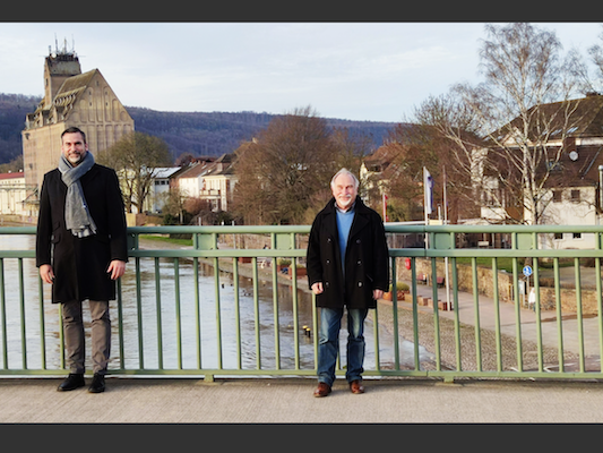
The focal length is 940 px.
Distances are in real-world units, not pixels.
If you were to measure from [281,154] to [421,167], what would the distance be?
10814 mm

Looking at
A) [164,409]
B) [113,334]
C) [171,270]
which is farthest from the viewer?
[171,270]

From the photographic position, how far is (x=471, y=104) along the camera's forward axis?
36671mm

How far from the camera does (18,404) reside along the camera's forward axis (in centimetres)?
545

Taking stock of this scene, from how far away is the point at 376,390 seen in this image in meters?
5.77

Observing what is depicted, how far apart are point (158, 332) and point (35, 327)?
2874 centimetres

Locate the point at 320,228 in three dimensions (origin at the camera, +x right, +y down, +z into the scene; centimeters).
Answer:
(11, 1, 550)

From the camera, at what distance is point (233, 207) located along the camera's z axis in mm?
68543

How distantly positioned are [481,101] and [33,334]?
1879 centimetres

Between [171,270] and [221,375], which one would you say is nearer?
[221,375]

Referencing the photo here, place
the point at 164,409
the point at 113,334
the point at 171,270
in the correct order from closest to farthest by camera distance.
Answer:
the point at 164,409 < the point at 113,334 < the point at 171,270

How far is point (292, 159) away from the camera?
60.4 metres

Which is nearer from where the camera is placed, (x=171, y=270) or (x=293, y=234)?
(x=293, y=234)

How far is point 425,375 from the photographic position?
19.7ft

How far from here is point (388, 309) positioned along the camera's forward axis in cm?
4408

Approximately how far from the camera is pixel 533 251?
5.80 meters

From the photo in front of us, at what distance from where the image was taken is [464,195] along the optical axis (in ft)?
131

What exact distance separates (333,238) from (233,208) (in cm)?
6322

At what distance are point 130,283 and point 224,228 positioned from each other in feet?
154

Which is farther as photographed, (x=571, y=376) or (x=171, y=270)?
(x=171, y=270)

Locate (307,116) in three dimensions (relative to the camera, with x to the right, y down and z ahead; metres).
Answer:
(0.37, -7.34, 62.53)

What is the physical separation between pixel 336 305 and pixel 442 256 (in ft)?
3.09

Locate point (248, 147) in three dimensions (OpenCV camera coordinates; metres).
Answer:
(-3.61, -5.33, 63.56)
